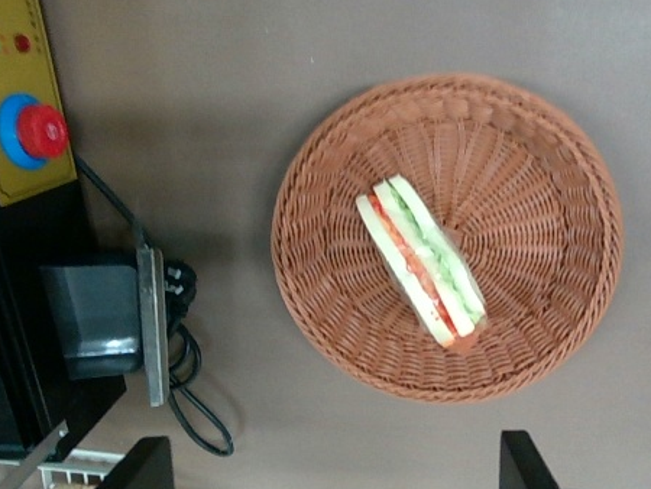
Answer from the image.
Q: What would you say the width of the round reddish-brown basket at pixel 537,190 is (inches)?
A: Approximately 11.4 in.
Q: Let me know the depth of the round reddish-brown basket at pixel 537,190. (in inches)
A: Approximately 19.3 in.
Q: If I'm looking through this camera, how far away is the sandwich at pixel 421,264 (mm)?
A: Approximately 444 mm.
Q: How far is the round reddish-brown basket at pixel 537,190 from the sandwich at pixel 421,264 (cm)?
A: Approximately 12.9 cm.
